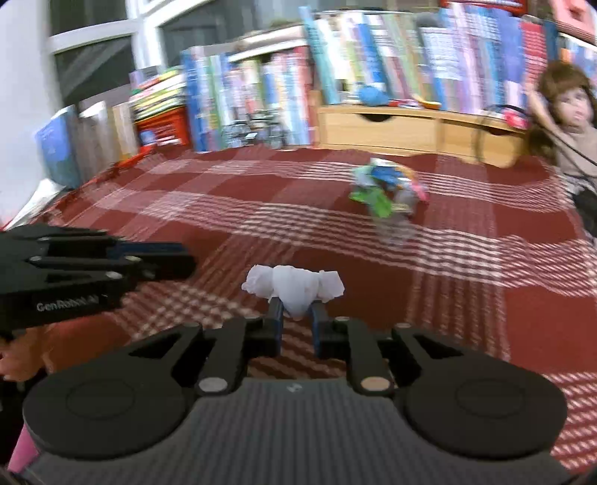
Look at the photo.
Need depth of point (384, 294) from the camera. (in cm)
21.4
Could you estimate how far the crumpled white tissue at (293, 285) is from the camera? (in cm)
13.8
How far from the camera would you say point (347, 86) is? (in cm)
52.8
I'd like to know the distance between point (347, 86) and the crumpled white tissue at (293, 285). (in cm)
53.5
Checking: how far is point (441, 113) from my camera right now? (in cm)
43.0
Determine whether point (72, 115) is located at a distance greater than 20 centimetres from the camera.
Yes
